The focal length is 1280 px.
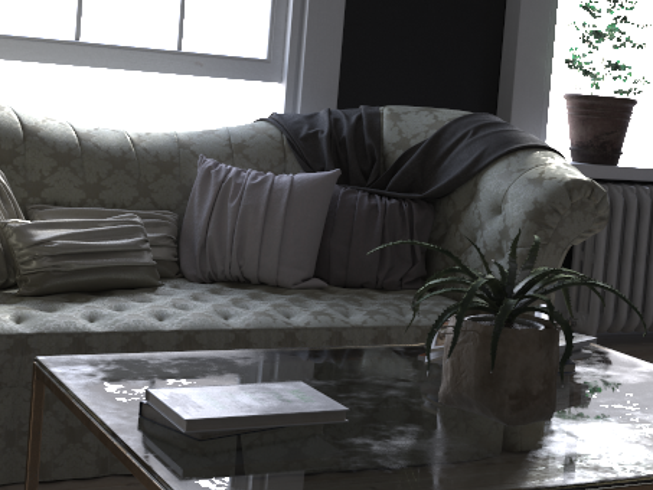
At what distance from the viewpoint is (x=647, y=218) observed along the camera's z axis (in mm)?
6254

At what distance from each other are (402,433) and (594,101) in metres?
4.04

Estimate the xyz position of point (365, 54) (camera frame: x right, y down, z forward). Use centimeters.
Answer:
(18, -89, 591)

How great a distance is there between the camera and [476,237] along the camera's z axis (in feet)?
15.7

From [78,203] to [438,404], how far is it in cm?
240

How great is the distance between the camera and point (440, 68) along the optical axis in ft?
20.0

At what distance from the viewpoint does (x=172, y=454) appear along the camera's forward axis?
2195 millimetres

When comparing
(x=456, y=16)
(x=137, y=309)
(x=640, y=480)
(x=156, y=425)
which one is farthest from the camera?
(x=456, y=16)

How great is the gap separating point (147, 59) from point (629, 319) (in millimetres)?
2706

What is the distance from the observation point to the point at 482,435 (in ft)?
7.93

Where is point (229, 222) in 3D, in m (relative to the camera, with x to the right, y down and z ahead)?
(-0.34, -0.08, 4.68)

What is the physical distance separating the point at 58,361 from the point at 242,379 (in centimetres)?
40

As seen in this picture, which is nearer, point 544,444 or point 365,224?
point 544,444

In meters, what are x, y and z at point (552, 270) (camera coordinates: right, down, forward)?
(0.45, 0.05, 2.54)

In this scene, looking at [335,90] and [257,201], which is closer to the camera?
[257,201]

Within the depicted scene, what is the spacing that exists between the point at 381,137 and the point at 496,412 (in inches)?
108

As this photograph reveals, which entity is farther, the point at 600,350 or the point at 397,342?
the point at 397,342

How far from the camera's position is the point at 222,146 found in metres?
5.03

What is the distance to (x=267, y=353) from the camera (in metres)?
3.02

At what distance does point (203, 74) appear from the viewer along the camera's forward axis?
5.54m

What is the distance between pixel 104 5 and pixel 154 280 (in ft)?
4.77

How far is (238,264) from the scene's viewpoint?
15.3ft

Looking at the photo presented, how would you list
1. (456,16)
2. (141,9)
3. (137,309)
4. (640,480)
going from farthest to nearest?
1. (456,16)
2. (141,9)
3. (137,309)
4. (640,480)
